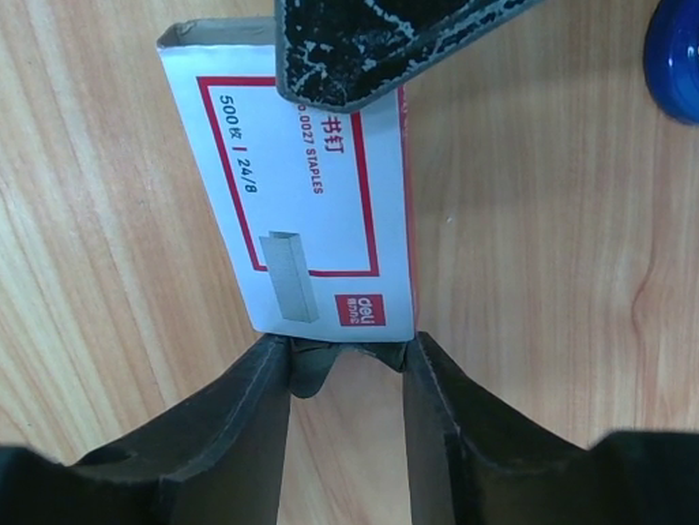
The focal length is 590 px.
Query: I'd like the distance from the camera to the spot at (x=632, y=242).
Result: ~15.4 centimeters.
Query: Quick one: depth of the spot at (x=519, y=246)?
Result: ~15.0 centimeters.
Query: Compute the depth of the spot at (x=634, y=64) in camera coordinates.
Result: ~13.7 centimeters.
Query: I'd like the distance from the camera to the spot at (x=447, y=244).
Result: ~14.8 centimeters.
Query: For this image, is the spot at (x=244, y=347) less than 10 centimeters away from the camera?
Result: No.
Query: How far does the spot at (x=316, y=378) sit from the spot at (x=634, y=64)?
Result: ~10.6 centimeters.
